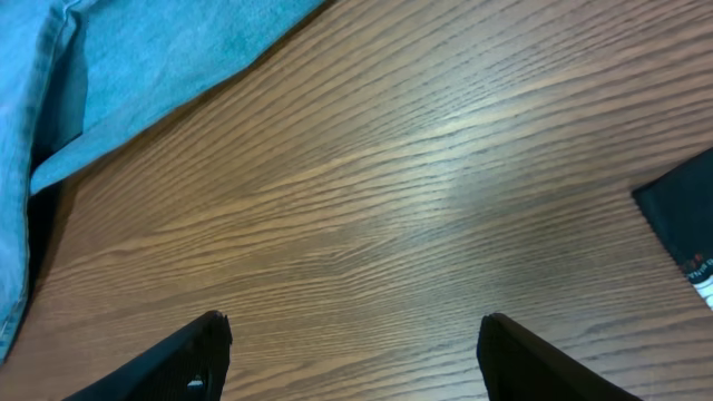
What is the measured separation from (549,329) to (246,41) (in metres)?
0.322

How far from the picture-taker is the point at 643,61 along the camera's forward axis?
0.212m

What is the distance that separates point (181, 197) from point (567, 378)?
0.367m

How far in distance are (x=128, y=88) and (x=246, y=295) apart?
0.244 m

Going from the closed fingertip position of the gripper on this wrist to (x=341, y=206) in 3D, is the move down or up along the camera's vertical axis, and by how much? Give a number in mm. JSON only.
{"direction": "up", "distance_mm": 29}

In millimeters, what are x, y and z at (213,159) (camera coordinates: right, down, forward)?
(-132, -37, 339)

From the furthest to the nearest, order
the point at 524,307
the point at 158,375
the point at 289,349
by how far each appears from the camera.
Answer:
the point at 289,349, the point at 524,307, the point at 158,375

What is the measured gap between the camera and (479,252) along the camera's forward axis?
0.855 ft

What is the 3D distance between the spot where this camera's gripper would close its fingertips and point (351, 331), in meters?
0.226

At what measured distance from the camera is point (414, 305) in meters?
0.284

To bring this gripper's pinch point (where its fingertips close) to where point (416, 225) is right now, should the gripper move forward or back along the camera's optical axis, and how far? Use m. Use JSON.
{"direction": "forward", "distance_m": 0.180}

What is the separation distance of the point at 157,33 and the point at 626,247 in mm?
425

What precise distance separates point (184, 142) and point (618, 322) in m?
0.382

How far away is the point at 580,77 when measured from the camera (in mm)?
224

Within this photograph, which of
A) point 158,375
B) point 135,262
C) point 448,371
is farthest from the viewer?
point 135,262

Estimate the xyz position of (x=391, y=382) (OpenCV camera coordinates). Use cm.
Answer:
(3.2, 15.3, 29.9)

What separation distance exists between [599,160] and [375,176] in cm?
14.9

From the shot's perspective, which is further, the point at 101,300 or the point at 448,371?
the point at 101,300

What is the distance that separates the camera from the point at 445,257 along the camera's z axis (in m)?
0.270

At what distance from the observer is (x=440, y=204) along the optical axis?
26.6 cm

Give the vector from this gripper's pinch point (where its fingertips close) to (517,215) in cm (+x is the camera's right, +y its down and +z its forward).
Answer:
(11.3, -2.3, 15.3)

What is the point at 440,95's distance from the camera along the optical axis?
0.257 m

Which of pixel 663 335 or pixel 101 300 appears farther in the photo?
pixel 101 300

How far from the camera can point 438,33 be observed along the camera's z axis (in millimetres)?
252

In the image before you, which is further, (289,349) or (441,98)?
(289,349)

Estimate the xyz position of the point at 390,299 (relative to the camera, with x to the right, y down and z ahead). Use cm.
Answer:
(3.0, 8.0, 29.1)

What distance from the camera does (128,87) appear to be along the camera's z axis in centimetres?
36.8
